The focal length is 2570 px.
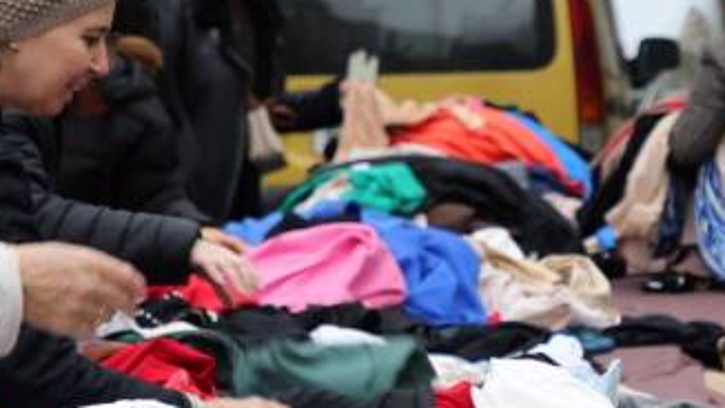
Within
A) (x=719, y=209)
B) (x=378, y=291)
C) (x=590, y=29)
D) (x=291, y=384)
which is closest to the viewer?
(x=291, y=384)

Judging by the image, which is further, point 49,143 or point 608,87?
point 608,87

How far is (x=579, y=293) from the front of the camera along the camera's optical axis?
22.4ft

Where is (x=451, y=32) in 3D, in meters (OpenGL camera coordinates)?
(0.36, 0.70, -10.42)

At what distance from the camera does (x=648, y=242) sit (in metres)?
7.91

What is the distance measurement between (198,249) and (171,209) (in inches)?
74.4

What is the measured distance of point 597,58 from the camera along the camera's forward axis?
415 inches

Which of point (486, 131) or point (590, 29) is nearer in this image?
point (486, 131)

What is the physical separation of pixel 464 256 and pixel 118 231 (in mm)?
2021

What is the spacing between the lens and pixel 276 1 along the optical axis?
10057mm

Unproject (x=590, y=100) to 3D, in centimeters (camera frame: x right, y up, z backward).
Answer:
(93, 42, -1044)

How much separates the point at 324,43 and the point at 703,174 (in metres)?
2.89

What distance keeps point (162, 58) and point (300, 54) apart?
3.01 meters

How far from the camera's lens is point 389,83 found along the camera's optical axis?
10297 mm

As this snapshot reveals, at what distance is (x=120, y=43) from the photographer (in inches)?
269

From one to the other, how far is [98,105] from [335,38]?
12.2ft

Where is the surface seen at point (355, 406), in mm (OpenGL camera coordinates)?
(-12, -380, -4797)

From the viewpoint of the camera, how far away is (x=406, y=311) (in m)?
6.52

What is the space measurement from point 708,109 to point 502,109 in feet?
4.97

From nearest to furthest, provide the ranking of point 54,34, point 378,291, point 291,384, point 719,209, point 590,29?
1. point 54,34
2. point 291,384
3. point 378,291
4. point 719,209
5. point 590,29

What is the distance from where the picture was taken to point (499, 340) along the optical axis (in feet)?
19.6

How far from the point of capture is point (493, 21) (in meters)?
10.4

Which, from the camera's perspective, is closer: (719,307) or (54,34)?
(54,34)
